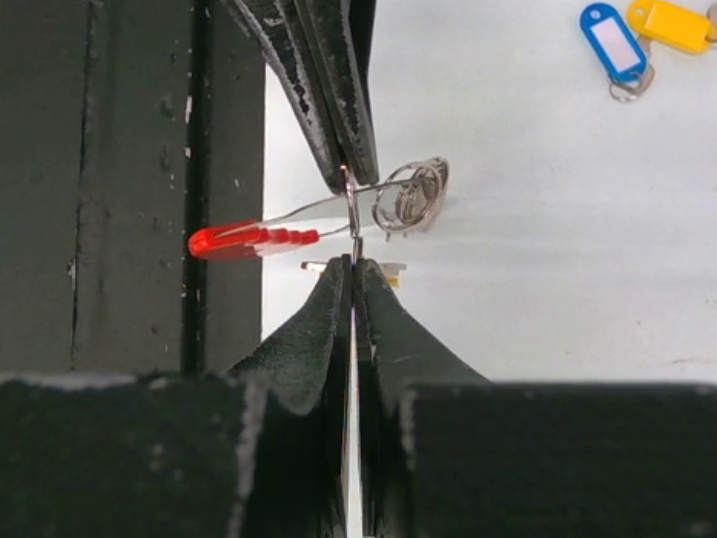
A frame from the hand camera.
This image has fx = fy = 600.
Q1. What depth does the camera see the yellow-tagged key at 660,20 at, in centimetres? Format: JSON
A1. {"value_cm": 32.8}

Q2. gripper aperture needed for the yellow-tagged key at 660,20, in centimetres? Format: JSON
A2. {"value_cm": 2.1}

